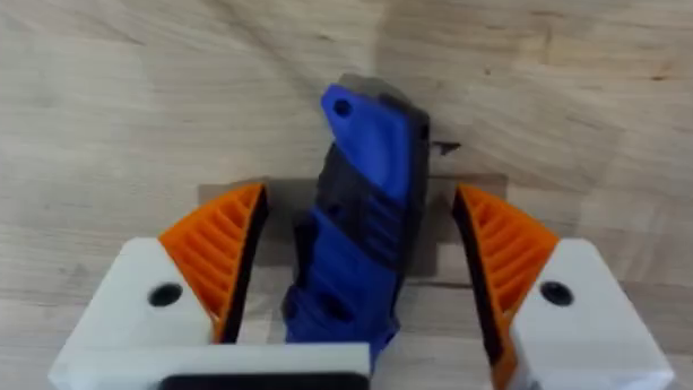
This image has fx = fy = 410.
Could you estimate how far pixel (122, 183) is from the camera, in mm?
200 millimetres
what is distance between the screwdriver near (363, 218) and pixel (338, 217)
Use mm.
10 millimetres
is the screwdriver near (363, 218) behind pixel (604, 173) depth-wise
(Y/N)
N
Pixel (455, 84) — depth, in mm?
184 millimetres
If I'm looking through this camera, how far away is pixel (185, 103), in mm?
187 millimetres
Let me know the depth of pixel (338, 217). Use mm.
168 millimetres
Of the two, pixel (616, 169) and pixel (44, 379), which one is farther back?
Pixel (44, 379)
